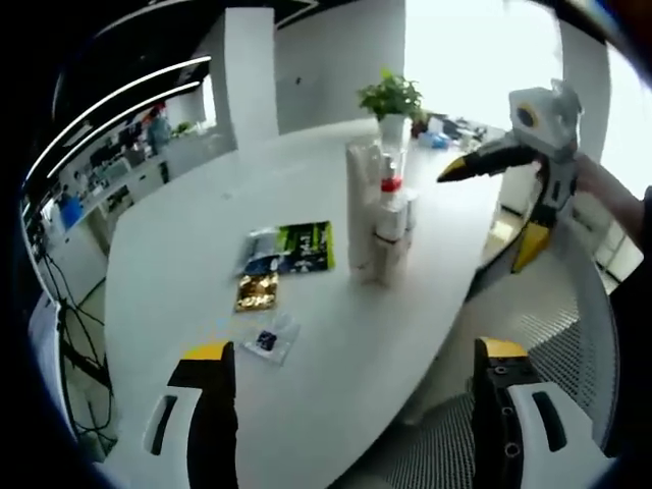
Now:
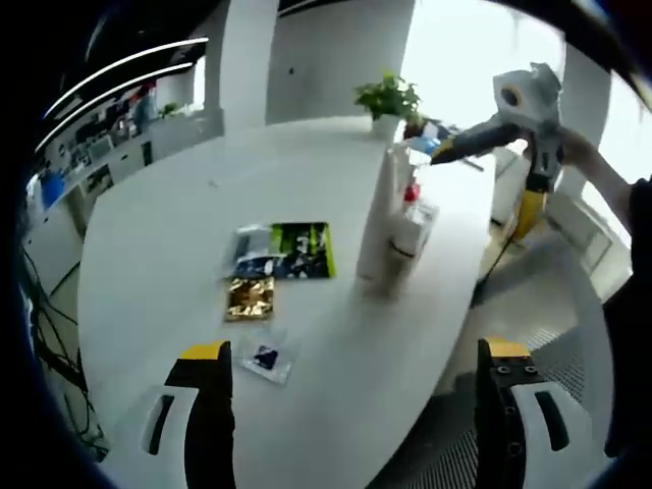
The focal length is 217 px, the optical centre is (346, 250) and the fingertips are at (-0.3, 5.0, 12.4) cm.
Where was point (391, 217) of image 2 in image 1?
[367, 207]
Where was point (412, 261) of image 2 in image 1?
[397, 248]
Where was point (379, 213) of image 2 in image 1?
[356, 204]
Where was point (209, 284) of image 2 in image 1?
[222, 282]
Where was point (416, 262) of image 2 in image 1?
[405, 250]
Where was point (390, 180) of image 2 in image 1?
[359, 173]
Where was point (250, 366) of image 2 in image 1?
[252, 347]
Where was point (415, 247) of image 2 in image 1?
[395, 233]
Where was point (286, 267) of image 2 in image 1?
[290, 263]
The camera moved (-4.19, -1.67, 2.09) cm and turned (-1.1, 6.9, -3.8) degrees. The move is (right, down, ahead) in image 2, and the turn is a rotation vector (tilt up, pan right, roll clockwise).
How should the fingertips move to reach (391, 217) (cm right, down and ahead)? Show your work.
In image 1: (367, 207)
Lens distortion: small
Without the rotation = (367, 207) rotated by (1.1, -6.9, 3.8) degrees = (344, 204)
Shift in x = 344 - 391 = -47 px
Pixels from centre = 344 - 346 = -2 px
Depth = (focal length × move right - pixels from centre × move ahead) / shift = (217 × (-4.19) - (-2) × 2.09) / (-47) = (-909.23 - (-4.18)) / (-47) = -905.05 / (-47) = 19.3 cm
Right of the camera ≈ 4.2 cm
Down from the camera ≈ -3.0 cm
Offset = (right, down, depth) - fingertips = (4.2, -3.0, 19.3) - (-0.3, 5.0, 12.4) = (4.5, -8.0, 6.9) cm
Would closing now pinch that exact spot? no
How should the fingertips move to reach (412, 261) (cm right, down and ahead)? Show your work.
In image 1: (397, 248)
Lens distortion: small
Without the rotation = (397, 248) rotated by (1.1, -6.9, 3.8) degrees = (370, 246)
Shift in x = 370 - 412 = -42 px
Pixels from centre = 370 - 346 = 24 px
Depth = (focal length × move right - pixels from centre × move ahead) / shift = (217 × (-4.19) - 24 × 2.09) / (-42) = (-909.23 - 50.16) / (-42) = -959.39 / (-42) = 22.8 cm
Right of the camera ≈ 7.2 cm
Down from the camera ≈ 1.1 cm
Offset = (right, down, depth) - fingertips = (7.2, 1.1, 22.8) - (-0.3, 5.0, 12.4) = (7.5, -3.9, 10.4) cm
Would closing now pinch that exact spot? no
